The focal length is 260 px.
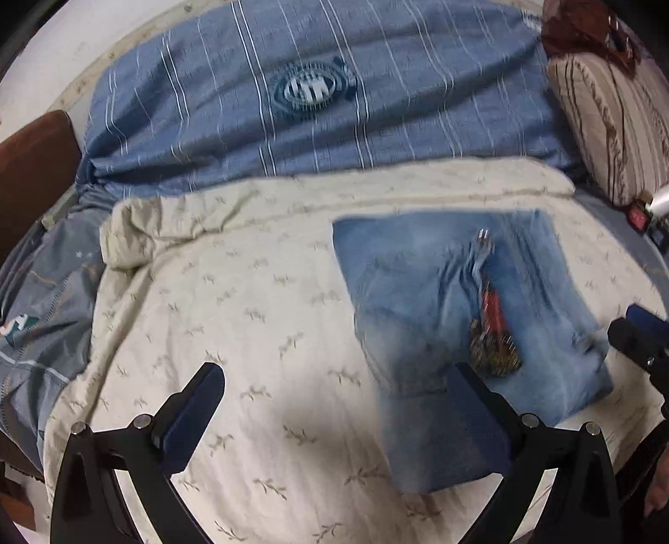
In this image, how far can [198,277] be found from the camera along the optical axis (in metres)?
0.307

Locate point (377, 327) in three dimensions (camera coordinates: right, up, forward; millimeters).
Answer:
(28, -36, 168)

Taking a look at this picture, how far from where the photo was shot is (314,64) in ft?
1.184

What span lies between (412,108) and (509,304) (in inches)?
14.88

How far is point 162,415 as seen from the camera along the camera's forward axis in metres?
0.063

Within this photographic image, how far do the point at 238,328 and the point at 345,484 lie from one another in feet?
0.550

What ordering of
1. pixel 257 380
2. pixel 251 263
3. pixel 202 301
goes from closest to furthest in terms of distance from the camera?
pixel 257 380 < pixel 202 301 < pixel 251 263

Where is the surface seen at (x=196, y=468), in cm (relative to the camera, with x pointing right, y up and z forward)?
(-11.2, -15.5, 14.6)

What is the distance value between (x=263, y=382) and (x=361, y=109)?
16.24 inches

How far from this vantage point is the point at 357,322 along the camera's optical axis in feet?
0.608

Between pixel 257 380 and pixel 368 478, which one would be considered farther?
pixel 257 380

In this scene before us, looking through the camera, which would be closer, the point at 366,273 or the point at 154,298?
the point at 366,273

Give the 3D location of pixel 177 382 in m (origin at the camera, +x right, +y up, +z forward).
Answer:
(-0.147, -0.101, 0.200)

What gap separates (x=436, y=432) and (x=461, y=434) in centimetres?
1.4

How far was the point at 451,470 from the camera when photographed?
3.92 inches

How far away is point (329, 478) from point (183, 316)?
225mm

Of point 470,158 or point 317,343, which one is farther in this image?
point 470,158

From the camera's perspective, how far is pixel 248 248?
0.331m

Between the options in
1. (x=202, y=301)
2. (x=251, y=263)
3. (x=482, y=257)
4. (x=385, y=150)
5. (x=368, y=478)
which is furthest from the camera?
(x=385, y=150)

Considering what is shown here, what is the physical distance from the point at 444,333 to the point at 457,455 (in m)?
0.073

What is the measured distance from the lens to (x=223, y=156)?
0.405 meters

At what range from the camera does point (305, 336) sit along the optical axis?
0.219 meters

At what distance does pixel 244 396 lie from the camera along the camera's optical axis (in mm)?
189
